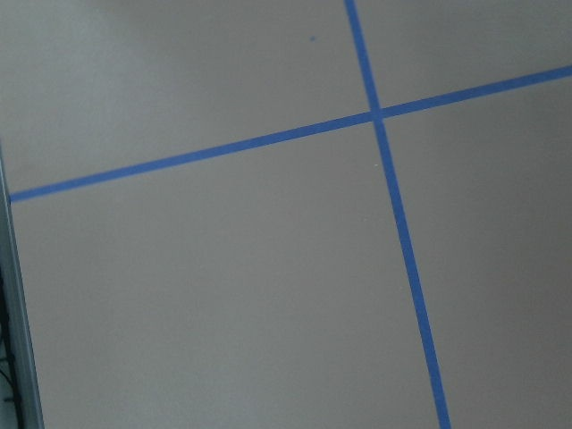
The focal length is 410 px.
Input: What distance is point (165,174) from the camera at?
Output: 41.9 centimeters
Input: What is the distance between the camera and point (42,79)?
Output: 43.5 centimeters
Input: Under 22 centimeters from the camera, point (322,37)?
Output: No
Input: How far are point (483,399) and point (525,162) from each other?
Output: 22.5 centimeters
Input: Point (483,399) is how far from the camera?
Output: 38.6 centimeters
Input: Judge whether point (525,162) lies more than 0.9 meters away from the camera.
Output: No
